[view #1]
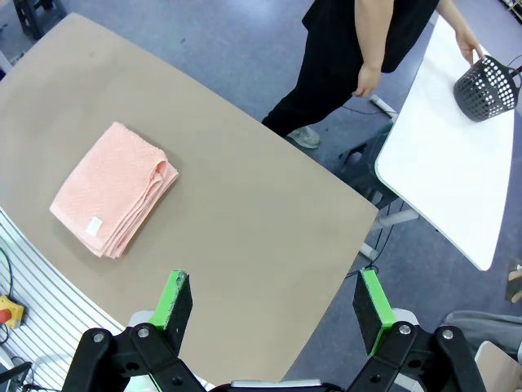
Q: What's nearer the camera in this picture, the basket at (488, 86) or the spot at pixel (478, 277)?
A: the basket at (488, 86)
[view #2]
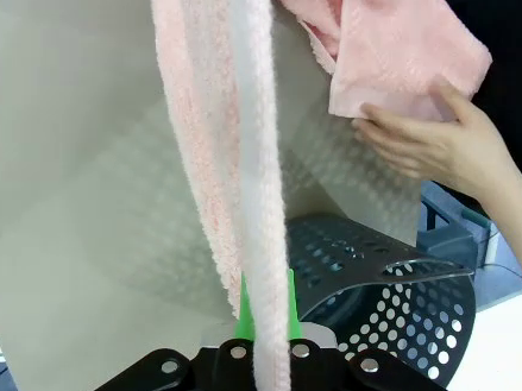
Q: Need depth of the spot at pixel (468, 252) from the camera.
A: 129.3 centimeters
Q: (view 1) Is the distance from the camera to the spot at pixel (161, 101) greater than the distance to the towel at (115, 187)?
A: yes
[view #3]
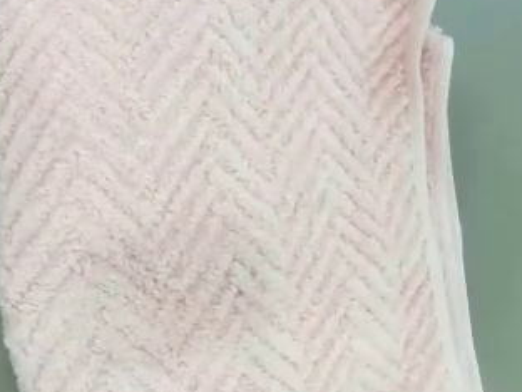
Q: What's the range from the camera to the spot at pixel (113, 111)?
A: 20.5 centimeters
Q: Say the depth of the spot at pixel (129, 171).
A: 20.5 centimeters
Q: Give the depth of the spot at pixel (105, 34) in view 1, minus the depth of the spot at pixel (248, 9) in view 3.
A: 49.9 centimeters
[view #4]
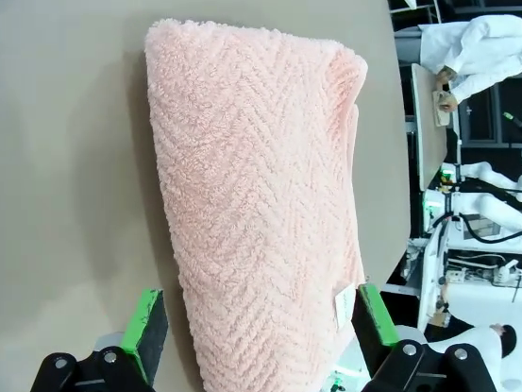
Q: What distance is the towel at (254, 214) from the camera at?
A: 17.9 centimeters
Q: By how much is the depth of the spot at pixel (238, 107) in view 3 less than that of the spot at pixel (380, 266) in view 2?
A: 12.0 centimeters
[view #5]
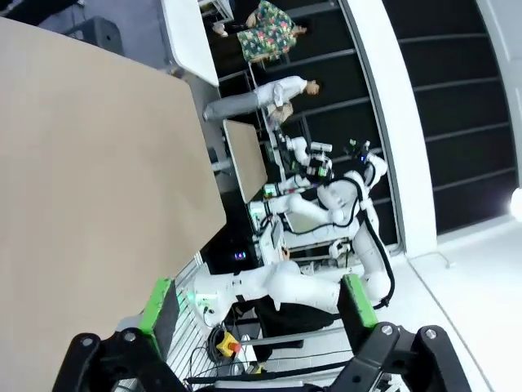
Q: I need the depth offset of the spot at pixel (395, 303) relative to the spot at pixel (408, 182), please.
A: -70.7 centimeters
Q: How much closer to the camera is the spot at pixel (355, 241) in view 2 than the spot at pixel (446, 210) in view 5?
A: 387.6 centimeters
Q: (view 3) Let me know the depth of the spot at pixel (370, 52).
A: 23.9 centimeters
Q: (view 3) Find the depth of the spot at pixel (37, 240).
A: 19.3 centimeters
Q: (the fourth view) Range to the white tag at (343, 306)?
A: 27.7 centimeters
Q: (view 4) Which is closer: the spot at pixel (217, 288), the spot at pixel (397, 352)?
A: the spot at pixel (397, 352)
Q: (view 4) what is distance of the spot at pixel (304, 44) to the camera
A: 21.1 centimeters
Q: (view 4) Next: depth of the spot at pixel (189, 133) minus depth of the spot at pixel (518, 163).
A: -303.6 centimeters
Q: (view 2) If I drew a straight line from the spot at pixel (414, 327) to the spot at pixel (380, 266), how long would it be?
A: 21.2 centimeters
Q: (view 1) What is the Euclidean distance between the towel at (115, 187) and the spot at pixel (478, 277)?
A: 243.1 centimeters
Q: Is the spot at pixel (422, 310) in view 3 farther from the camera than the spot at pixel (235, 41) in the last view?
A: no
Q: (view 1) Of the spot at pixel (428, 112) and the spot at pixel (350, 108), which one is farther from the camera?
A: the spot at pixel (350, 108)
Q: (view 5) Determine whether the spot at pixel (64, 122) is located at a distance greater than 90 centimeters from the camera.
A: no
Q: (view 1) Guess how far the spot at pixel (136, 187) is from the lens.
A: 59.9 centimeters
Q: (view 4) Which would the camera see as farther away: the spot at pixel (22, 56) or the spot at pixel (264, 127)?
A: the spot at pixel (264, 127)
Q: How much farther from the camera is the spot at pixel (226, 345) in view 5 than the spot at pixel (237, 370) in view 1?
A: 46.8 centimeters
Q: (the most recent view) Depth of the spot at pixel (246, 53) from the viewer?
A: 281.3 centimeters
